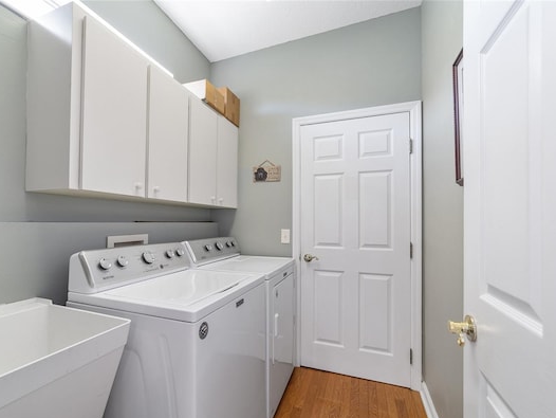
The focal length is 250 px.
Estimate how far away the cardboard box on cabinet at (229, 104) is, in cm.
233.1
